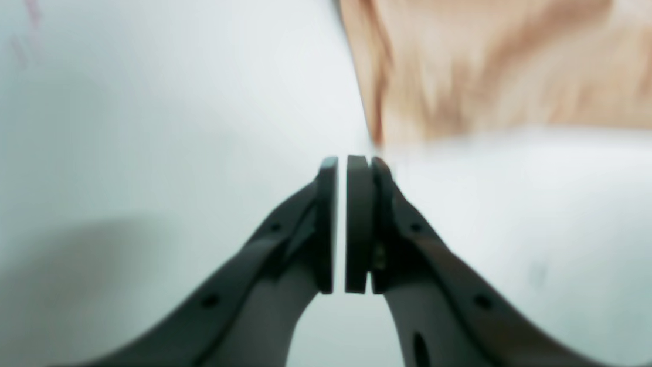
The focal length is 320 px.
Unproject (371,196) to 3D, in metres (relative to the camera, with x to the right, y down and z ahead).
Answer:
(0.014, 0.004, 0.095)

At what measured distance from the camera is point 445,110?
215 millimetres

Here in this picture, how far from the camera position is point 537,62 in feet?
0.694

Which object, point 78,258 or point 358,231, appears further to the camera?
point 78,258

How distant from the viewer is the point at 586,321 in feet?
0.689

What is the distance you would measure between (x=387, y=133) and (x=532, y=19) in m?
0.127

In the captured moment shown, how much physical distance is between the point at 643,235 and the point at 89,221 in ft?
1.276

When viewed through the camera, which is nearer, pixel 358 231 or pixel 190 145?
pixel 358 231

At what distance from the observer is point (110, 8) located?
0.754 feet

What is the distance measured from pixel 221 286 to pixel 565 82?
0.830 feet

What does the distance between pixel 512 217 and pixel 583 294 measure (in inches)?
3.07

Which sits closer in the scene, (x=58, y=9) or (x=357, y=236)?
(x=357, y=236)

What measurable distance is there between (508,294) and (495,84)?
0.147 m

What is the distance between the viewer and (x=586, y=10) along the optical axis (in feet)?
0.686

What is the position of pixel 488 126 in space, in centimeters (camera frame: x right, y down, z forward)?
(11.2, -3.9, 21.3)

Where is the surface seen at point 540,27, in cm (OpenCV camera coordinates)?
(14.8, -10.7, 21.2)

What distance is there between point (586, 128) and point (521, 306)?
0.133 m

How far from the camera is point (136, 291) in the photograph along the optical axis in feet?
0.729

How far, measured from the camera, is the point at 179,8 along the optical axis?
0.227m

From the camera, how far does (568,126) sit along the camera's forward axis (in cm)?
20.9

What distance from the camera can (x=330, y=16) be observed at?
0.222 metres
